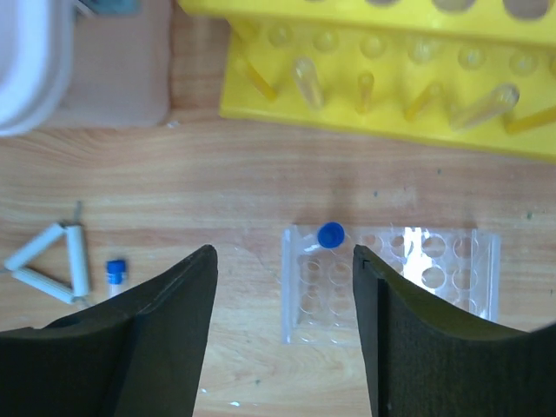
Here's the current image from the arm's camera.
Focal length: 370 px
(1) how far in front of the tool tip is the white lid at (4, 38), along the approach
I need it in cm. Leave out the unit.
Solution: 21.0
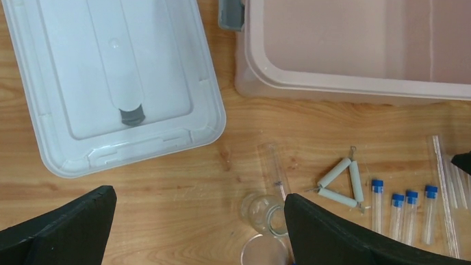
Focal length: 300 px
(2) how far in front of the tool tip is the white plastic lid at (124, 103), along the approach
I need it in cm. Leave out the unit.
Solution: 19.8
